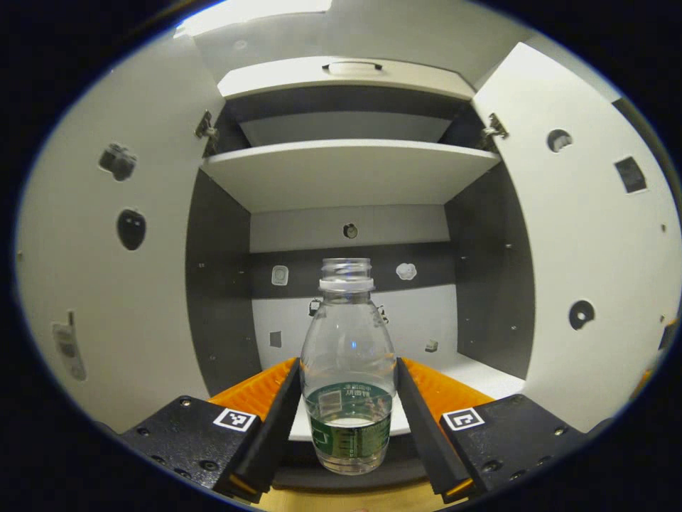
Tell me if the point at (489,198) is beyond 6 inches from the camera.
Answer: Yep.
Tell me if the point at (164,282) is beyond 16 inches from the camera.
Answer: Nope.
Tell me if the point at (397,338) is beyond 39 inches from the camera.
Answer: Nope.
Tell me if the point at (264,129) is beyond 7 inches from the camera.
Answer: Yep.
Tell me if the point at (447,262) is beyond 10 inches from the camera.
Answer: Yep.
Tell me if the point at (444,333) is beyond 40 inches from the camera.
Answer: Nope.
